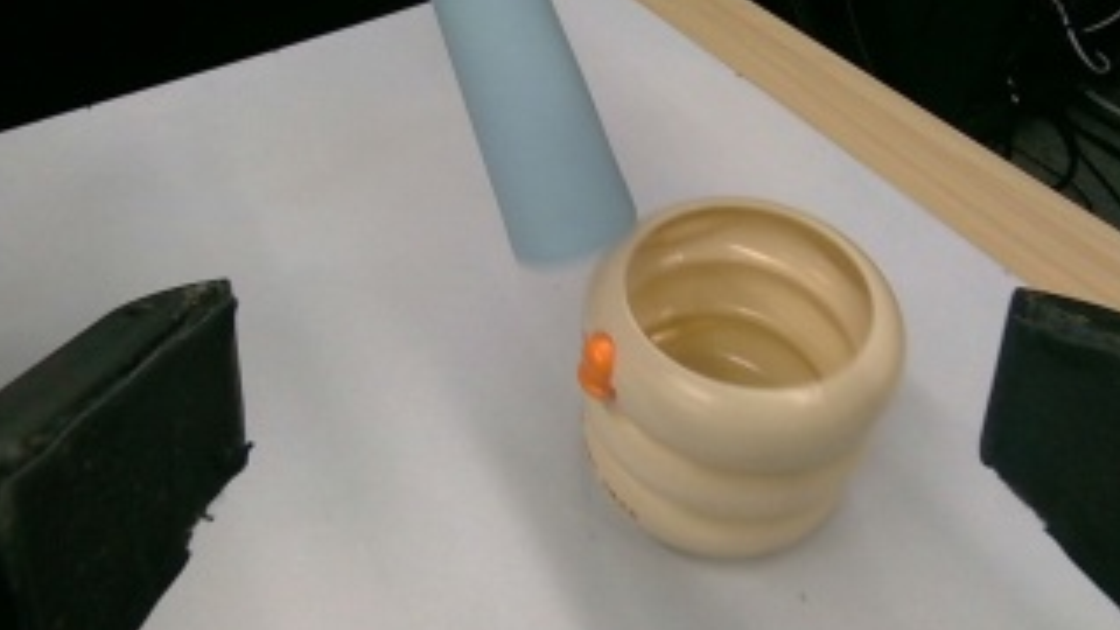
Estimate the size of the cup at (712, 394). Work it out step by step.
Actual size ≈ 12.5 cm
Endpoints: (644, 531), (802, 215)
Apparent size = √((802 − 644)² + (531 − 215)²) = 353 px
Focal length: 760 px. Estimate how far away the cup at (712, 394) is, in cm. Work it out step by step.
Distance = focal length × actual size / apparent size = 760 × 12.5 / 353 = 26.9 cm
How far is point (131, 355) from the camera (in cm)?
7.0
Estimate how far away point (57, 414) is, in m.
0.061
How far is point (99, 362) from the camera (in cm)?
6.9
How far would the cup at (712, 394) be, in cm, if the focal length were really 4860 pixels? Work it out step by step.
Distance = focal length × actual size / apparent size = 4860 × 12.5 / 353 = 172.1 cm
